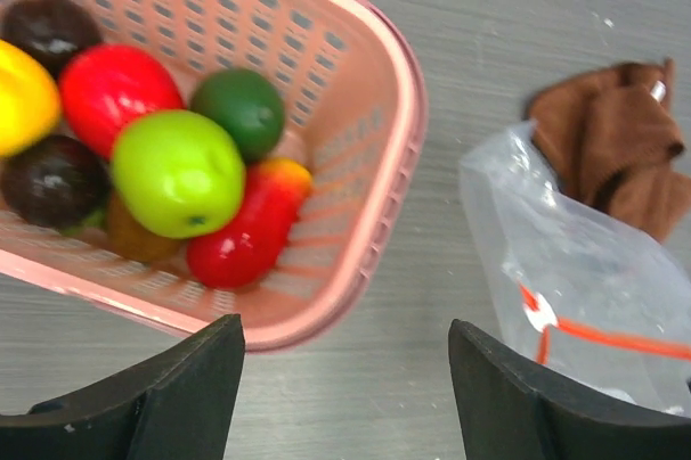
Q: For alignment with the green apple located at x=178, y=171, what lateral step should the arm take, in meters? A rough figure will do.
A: Best guess: 0.10 meters to the left.
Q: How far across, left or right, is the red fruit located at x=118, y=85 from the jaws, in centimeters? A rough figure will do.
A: From here, 15 centimeters to the left.
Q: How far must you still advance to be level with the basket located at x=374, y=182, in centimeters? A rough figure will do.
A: 10 centimeters or so.
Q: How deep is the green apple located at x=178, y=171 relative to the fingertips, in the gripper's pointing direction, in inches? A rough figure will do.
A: The green apple located at x=178, y=171: 5 inches.
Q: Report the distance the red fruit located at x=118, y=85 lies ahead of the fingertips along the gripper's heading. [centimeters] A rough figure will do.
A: About 19 centimeters, forward only.
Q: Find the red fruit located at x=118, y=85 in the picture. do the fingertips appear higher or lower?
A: The fingertips are lower in the picture.
